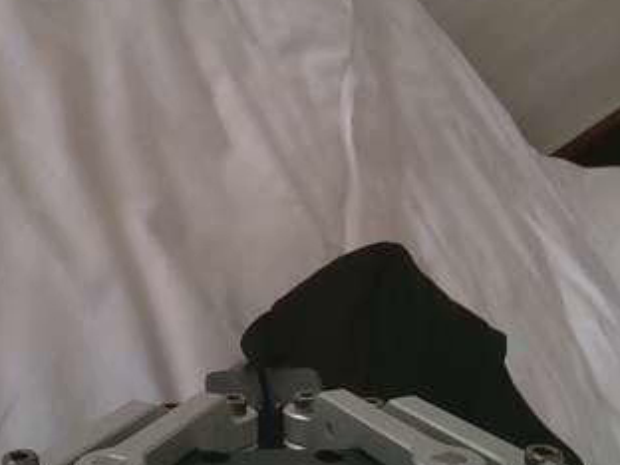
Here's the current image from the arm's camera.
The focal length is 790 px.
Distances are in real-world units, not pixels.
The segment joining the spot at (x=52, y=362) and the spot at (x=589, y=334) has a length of 73.2cm.
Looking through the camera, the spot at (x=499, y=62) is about 360.8cm away.
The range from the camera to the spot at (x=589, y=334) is 85.7cm.
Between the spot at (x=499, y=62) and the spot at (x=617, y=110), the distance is 59.0cm.
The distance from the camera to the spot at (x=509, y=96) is 368.8cm.
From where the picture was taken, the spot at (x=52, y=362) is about 22.4cm away.
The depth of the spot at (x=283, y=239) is 40.8cm.
